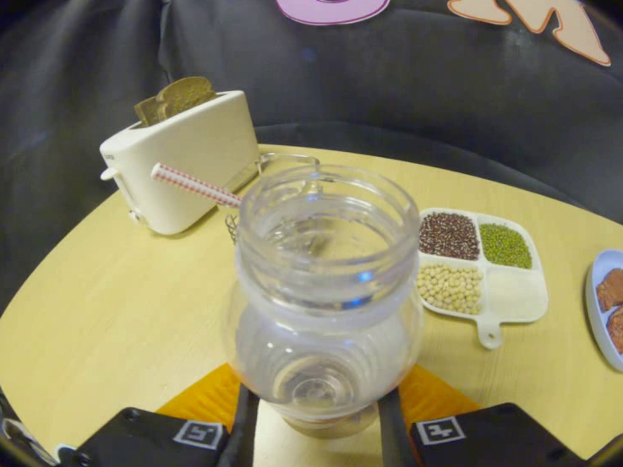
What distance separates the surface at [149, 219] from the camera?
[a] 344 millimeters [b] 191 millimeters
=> a
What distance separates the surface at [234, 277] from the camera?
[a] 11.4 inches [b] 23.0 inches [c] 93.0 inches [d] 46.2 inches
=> a
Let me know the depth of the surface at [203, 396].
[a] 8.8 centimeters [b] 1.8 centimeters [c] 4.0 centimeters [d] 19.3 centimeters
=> a
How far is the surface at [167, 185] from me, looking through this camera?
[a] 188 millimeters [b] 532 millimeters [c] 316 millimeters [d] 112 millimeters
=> c
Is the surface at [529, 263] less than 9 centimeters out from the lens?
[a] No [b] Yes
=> a
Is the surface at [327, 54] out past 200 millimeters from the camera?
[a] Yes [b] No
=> a
